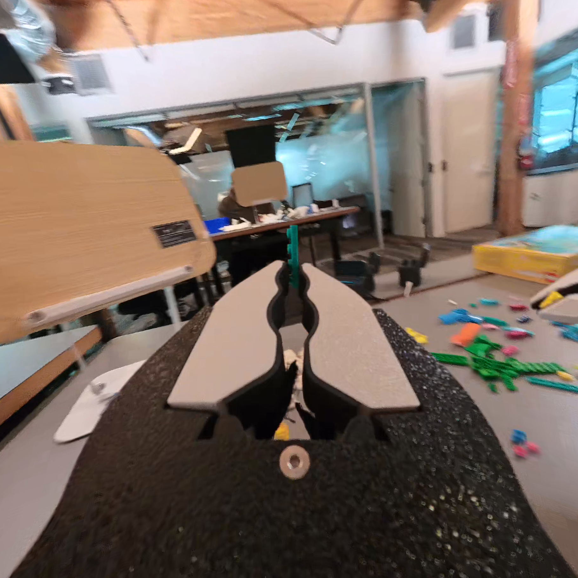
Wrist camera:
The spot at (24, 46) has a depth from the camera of 2.1 m.
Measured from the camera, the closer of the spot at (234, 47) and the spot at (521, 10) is the spot at (521, 10).
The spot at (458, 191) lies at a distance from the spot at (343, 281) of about 4.9 m.
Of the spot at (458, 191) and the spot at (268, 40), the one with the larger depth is the spot at (458, 191).
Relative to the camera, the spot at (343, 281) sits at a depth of 0.6 m.
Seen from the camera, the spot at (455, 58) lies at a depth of 3.7 m.
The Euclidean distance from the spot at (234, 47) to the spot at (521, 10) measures 3.1 m.
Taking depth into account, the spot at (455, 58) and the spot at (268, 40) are 2.7 m apart.
